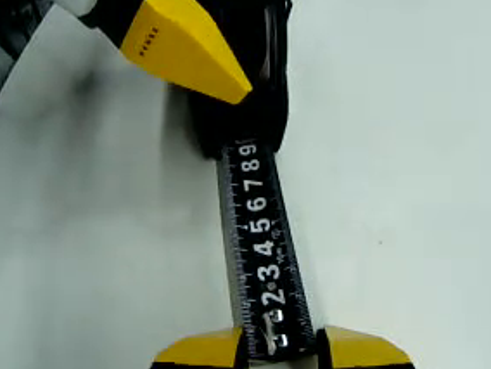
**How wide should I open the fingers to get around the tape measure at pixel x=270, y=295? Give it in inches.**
I'd estimate 0.9 in.

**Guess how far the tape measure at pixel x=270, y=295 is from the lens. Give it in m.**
Approximately 0.121 m.

